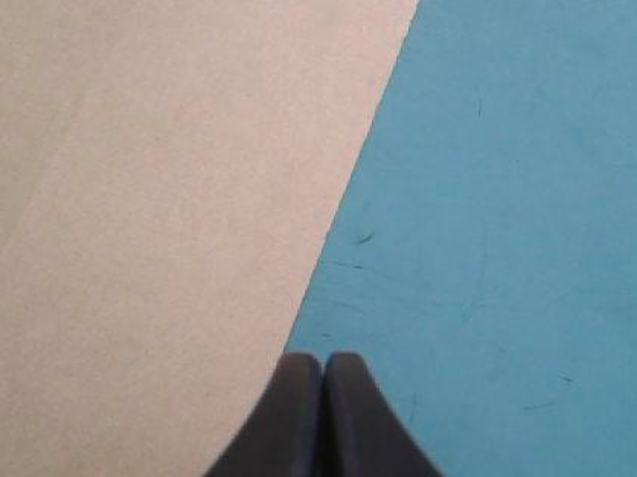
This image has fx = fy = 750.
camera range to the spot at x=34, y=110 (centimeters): 26.7
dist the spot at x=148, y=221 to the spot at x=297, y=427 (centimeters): 18.1
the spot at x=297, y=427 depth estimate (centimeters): 9.5
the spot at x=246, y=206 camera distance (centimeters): 27.0
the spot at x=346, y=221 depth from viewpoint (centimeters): 27.4
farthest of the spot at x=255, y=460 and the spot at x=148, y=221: spot at x=148, y=221
